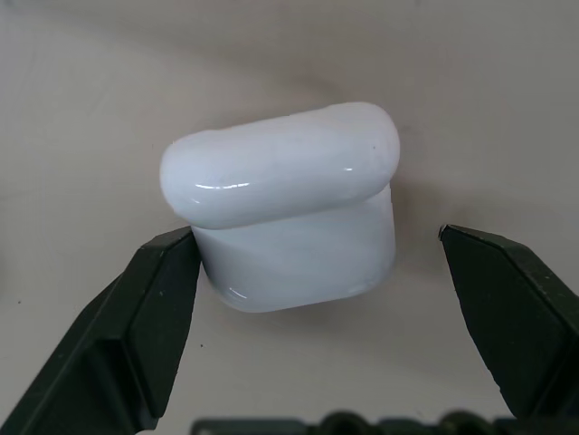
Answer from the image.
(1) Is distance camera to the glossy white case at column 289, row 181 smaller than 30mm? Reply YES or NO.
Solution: NO.
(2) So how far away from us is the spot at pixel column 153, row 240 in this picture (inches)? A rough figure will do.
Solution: 3in.
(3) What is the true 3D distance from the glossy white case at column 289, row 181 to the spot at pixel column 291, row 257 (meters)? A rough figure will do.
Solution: 0.02m.
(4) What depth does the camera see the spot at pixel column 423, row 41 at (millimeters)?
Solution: 88mm.
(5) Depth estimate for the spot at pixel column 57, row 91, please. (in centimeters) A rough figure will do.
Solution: 9cm.
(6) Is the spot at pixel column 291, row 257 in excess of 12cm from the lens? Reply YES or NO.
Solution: NO.
